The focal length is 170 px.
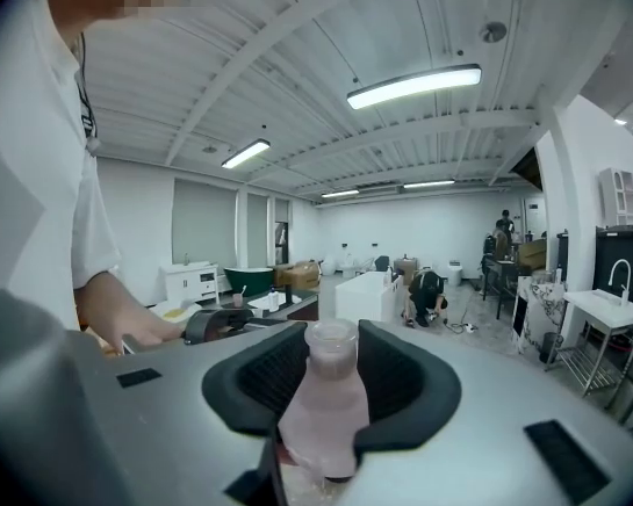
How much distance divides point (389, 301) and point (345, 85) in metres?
2.86

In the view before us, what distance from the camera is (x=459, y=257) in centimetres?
404.5

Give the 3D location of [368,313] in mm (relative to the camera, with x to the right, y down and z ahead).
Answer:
(715, 865, 2340)

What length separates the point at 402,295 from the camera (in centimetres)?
315.5

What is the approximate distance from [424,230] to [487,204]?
1.97 metres

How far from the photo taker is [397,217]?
4888mm

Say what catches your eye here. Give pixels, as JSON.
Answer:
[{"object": "white ribbed ceiling", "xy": [313, 22]}]

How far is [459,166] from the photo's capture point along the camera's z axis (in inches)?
108.74

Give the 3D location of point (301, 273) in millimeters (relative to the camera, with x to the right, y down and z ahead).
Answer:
(-378, 507, 4378)

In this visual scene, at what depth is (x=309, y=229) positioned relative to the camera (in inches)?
238.87

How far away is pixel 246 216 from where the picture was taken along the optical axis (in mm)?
4468

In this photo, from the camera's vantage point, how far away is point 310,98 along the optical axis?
1.57 m

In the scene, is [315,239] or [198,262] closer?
[198,262]

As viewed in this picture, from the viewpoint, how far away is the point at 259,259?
501.8cm

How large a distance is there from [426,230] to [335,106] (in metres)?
4.25

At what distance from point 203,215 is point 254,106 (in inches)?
109.50

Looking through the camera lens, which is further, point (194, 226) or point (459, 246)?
point (459, 246)

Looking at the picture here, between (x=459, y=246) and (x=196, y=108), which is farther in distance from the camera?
(x=459, y=246)
